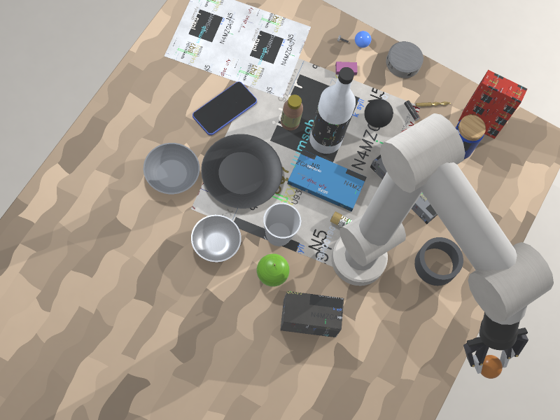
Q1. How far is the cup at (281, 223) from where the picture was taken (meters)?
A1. 1.96 meters

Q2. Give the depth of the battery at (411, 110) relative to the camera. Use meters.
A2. 2.09 meters

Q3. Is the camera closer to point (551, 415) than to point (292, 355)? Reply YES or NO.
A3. NO

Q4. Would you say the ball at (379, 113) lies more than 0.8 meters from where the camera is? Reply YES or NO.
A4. YES

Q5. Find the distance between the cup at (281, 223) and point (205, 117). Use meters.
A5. 0.31 meters

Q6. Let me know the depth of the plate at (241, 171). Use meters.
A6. 2.00 meters

